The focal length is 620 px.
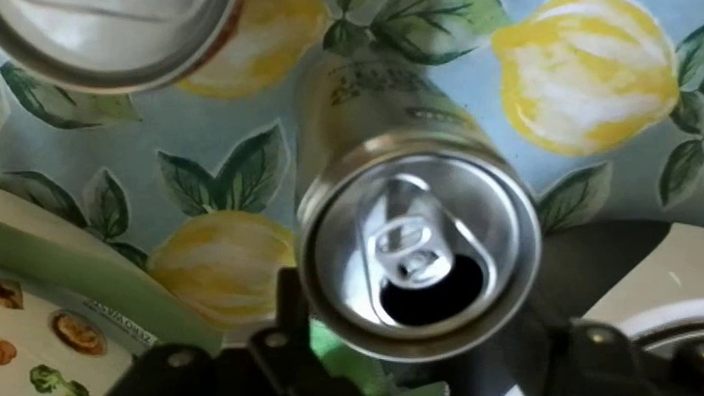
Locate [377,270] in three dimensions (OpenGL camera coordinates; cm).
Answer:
(0.6, -1.7, -14.1)

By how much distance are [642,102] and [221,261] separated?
210 mm

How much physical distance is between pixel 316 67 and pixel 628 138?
0.493ft

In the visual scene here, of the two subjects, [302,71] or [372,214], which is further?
[302,71]

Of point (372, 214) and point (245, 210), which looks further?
point (245, 210)

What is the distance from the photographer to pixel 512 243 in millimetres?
145

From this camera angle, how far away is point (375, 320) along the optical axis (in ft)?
0.479

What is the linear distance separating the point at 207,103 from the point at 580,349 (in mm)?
197

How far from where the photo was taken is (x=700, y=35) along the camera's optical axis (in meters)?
0.291

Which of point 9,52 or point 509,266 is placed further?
point 509,266

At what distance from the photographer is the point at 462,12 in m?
0.272

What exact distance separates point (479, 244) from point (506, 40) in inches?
6.32

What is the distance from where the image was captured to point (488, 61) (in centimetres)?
28.1

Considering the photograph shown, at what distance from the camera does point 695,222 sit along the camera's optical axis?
1.078ft

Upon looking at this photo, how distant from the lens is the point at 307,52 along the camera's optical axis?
269mm

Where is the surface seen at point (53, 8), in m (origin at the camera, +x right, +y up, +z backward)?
(-0.055, 0.035, -0.112)

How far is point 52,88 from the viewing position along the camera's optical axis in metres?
0.261
